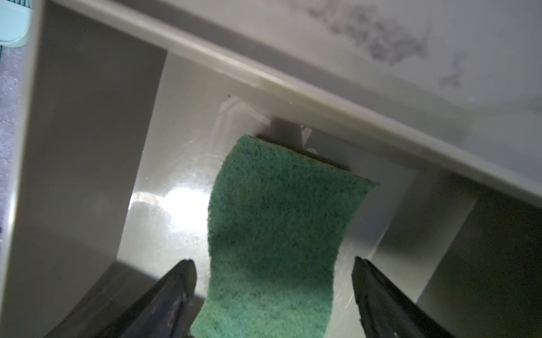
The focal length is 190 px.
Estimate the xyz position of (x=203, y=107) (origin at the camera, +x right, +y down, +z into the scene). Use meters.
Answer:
(-0.038, -0.031, 0.108)

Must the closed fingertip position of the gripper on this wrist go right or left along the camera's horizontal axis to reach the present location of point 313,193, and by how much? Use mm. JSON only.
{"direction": "right", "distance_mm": 19}

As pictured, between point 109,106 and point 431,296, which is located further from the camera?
point 431,296

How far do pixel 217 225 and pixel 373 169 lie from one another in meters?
0.087

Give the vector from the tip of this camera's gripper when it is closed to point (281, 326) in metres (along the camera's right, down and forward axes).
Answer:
(0.005, 0.029, 0.005)

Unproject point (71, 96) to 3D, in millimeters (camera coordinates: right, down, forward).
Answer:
(-71, -23, 67)

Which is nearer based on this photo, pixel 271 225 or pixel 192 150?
pixel 271 225

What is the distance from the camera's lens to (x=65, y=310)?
0.328 ft

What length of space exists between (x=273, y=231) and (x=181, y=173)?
2.55 inches

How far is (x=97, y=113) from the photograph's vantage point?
0.257 ft

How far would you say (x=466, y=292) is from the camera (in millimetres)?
95

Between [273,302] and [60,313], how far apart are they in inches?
4.32

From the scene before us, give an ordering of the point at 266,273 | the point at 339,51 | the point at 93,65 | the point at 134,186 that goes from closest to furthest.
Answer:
the point at 339,51, the point at 93,65, the point at 266,273, the point at 134,186

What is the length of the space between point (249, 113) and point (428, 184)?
4.13 inches

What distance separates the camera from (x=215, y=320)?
0.102 meters

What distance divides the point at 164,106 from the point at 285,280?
0.110 m

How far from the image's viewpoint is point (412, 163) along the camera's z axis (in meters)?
0.103

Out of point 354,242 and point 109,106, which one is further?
point 354,242

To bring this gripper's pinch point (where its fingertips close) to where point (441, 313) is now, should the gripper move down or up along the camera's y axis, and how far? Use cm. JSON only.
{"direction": "down", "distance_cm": 2.4}

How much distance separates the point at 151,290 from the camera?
2.84 inches

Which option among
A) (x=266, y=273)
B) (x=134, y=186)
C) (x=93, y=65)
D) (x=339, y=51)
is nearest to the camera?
(x=339, y=51)

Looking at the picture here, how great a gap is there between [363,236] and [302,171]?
0.059m

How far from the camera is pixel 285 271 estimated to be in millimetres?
94

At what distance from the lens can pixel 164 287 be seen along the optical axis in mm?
77

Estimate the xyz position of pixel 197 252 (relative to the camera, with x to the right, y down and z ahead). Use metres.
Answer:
(-0.047, 0.052, 0.121)

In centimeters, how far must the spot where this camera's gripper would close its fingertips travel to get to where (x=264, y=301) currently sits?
1.5

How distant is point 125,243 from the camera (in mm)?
123
